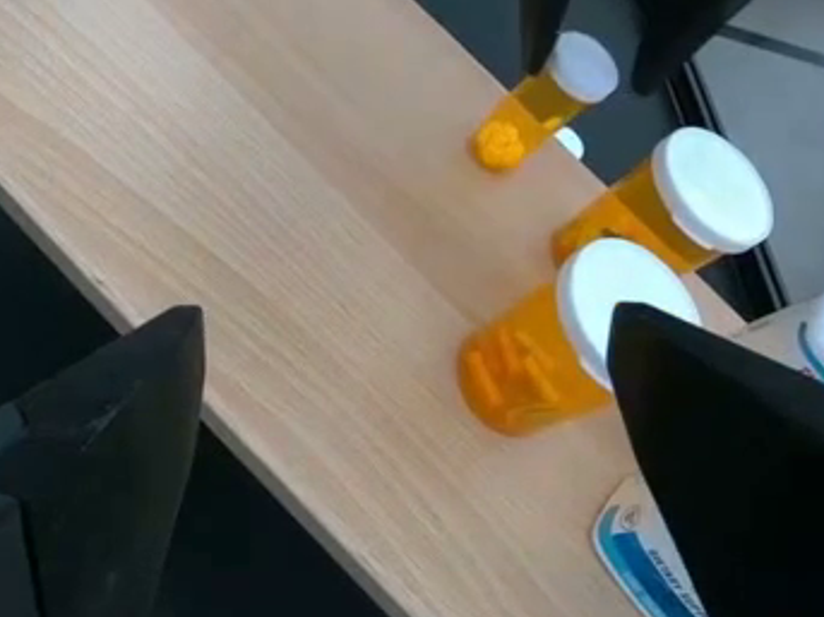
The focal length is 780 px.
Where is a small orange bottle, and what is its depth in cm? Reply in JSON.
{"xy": [532, 368], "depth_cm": 22.8}
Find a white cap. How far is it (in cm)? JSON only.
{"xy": [714, 193], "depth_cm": 25.4}
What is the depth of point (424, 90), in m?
0.32
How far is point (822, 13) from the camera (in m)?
2.81
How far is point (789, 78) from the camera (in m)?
2.47
